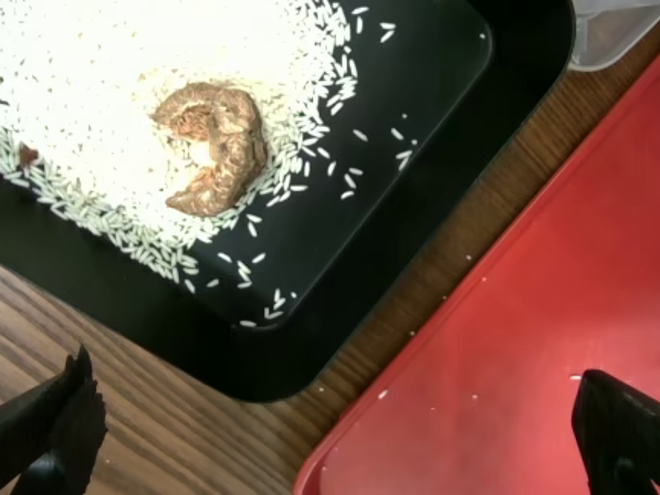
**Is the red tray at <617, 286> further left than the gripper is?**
No.

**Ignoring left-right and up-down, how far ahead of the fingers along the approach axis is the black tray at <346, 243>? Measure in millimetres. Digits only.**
120

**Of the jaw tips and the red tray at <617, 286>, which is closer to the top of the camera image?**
The red tray at <617, 286>.

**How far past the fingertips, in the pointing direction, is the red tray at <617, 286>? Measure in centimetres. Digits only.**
13.7

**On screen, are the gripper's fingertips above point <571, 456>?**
Yes.

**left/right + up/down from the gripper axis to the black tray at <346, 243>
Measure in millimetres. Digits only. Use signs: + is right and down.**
[4, 32]

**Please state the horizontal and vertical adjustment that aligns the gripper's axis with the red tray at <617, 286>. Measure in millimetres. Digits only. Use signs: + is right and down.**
[141, 65]

